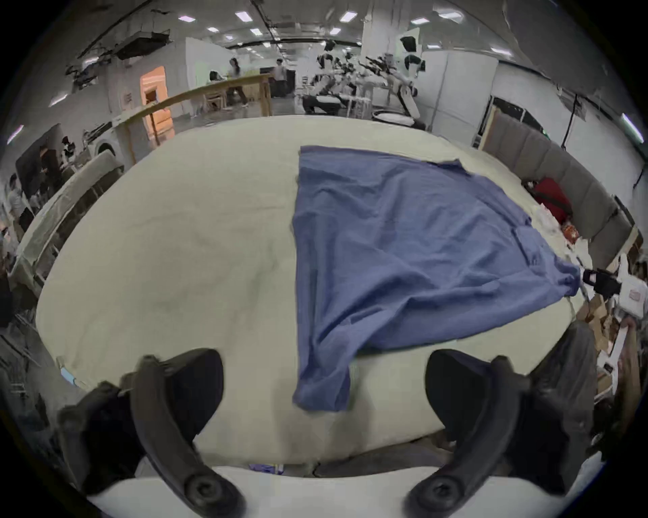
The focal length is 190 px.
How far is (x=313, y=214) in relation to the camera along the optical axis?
24.0 cm

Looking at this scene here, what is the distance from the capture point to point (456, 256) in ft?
0.716

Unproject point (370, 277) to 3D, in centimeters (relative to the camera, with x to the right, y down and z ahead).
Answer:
(4.5, 1.7, 18.0)

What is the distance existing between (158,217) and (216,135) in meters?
0.546

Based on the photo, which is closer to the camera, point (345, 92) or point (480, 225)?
point (480, 225)

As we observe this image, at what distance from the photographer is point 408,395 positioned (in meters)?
0.120

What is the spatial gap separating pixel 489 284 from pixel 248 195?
372 mm

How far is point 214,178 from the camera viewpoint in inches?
12.88

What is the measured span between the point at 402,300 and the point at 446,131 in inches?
137.68

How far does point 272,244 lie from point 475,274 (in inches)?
9.92

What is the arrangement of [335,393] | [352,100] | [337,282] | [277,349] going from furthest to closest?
1. [352,100]
2. [337,282]
3. [277,349]
4. [335,393]

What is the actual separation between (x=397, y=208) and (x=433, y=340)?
0.659 feet

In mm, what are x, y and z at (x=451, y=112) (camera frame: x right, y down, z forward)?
(1979, -2285, 1954)

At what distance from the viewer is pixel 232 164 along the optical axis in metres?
0.372

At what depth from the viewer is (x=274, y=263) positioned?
19.9cm

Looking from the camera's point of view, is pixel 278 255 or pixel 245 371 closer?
pixel 245 371

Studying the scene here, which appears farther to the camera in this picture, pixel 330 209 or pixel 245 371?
pixel 330 209

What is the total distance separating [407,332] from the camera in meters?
0.155

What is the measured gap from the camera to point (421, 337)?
15.2 cm

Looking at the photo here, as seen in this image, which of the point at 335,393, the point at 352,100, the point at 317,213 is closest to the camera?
the point at 335,393

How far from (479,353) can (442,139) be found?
3.677ft

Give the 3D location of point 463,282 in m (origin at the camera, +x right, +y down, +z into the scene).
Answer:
(0.164, 0.027, 0.188)

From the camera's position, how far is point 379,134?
1.976 ft
